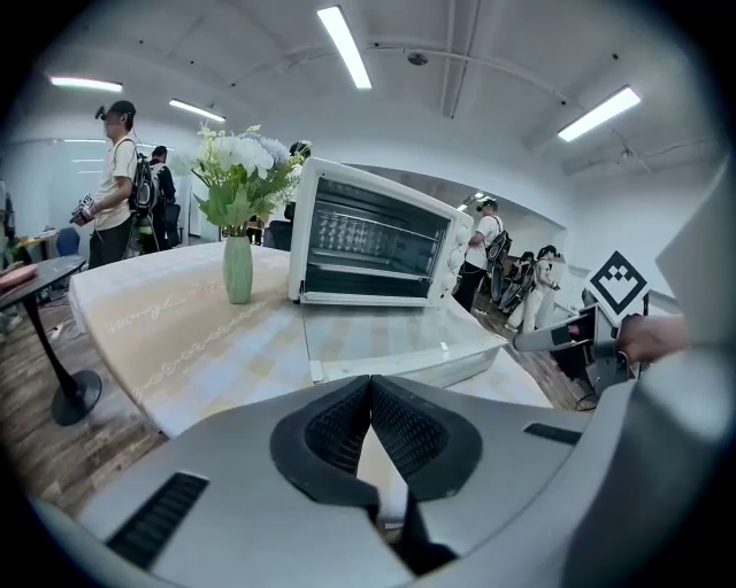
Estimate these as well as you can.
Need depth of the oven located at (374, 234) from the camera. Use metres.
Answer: Approximately 0.348 m.
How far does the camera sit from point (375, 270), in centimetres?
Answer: Approximately 38.9 cm.
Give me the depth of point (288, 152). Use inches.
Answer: Approximately 9.7 in.
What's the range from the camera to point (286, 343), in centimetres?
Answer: Approximately 24.1 cm.
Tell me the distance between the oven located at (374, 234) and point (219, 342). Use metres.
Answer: Approximately 0.333 m.
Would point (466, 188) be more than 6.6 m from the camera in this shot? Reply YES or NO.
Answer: NO.
